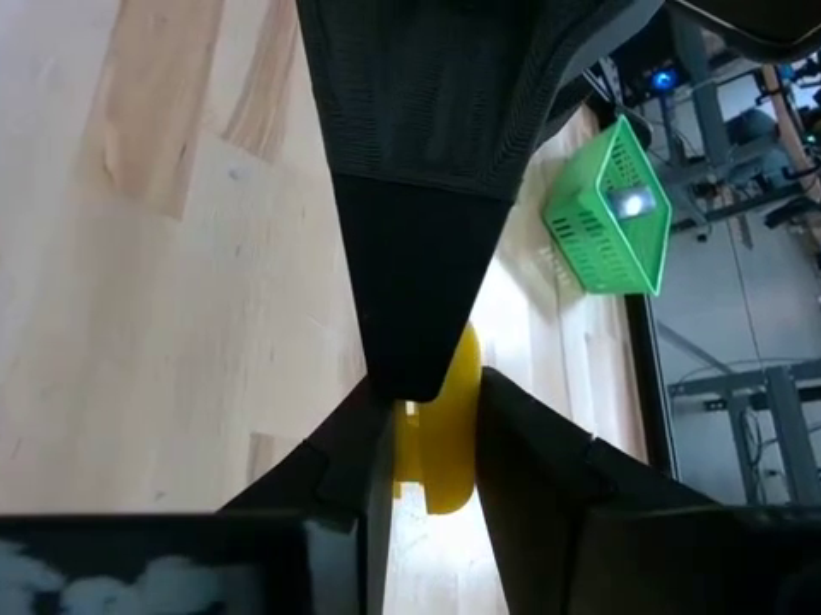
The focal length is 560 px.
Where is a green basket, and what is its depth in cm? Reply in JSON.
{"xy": [614, 248], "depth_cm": 44.1}
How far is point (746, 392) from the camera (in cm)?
283.7
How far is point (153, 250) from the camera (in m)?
0.215
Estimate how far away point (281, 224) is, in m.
0.265
